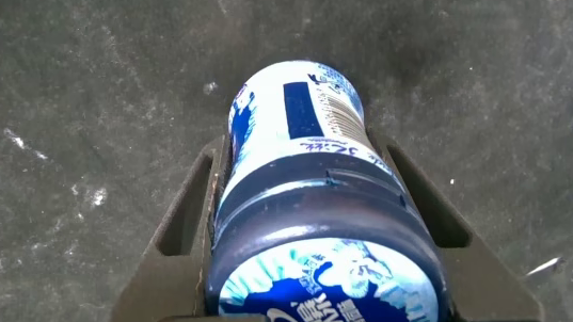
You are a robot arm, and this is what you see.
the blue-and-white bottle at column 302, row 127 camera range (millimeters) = 77
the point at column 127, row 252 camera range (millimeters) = 149
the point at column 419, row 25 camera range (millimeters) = 140
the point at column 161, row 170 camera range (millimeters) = 139
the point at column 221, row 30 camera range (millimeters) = 126
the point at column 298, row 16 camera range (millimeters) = 130
